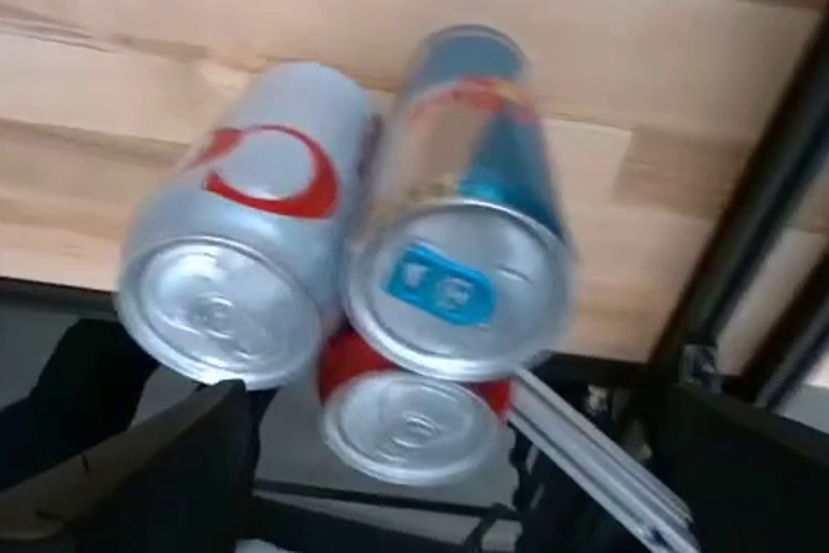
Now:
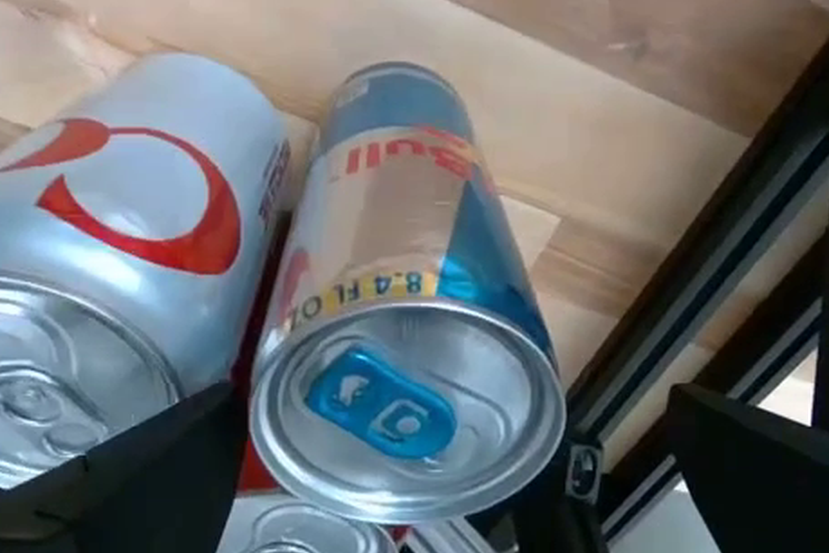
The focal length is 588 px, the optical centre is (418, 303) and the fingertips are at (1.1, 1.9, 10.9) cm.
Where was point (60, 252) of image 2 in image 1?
[222, 216]
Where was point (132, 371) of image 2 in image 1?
[281, 292]
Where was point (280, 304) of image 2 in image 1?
[366, 229]
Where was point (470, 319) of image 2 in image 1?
[488, 211]
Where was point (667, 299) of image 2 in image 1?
[757, 188]
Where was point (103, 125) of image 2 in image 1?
[237, 129]
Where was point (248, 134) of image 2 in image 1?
[338, 113]
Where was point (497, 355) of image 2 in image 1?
[516, 237]
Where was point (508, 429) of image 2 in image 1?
[536, 293]
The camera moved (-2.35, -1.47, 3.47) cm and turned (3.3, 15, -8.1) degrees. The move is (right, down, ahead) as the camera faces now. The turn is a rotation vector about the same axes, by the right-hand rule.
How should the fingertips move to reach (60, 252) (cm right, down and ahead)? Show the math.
Same point in image 1: (222, 216)
Lens distortion: small
With the camera's turn undone = (222, 216) rotated by (-3.3, -15, 8.1) degrees = (48, 200)
Parallax in y = 200 − 252 = -52 px
Pixels from centre = 200 − 303 = -103 px
Depth = (focal length × move down − pixels from centre × move ahead) / parallax = (588 × (-1.47) − (-103) × 3.47) / (-52) = (-864.36 − (-357.41)) / (-52) = -506.95 / (-52) = 9.7 cm
Right of the camera = (x − centre x) × depth / focal length = (60 − 418) × 9.7 / 588 = -5.9 cm
Down from the camera = (y − centre y) × depth / focal length = (252 − 303) × 9.7 / 588 = -0.8 cm
From the fingertips = (right, down, depth) − fingertips = (-5.9, -0.8, 9.7) − (1.1, 1.9, 10.9) = (-7.0, -2.7, -1.2) cm
Would closing now pinch that exact spot? no
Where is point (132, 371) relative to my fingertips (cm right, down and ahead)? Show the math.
Same point in image 1: (281, 292)
Lens distortion: small
With the camera's turn undone = (281, 292) rotated by (-3.3, -15, 8.1) degrees = (105, 294)
Parallax in y = 294 − 371 = -77 px
Pixels from centre = 294 − 303 = -9 px
Depth = (focal length × move down − pixels from centre × move ahead) / parallax = (588 × (-1.47) − (-9) × 3.47) / (-77) = (-864.36 − (-31.23)) / (-77) = -833.13 / (-77) = 10.8 cm
Right of the camera = (x − centre x) × depth / focal length = (132 − 418) × 10.8 / 588 = -5.3 cm
Down from the camera = (y − centre y) × depth / focal length = (371 − 303) × 10.8 / 588 = 1.2 cm
From the fingertips = (right, down, depth) − fingertips = (-5.3, 1.2, 10.8) − (1.1, 1.9, 10.9) = (-6.4, -0.7, -0.1) cm
Would closing now pinch that exact spot? no
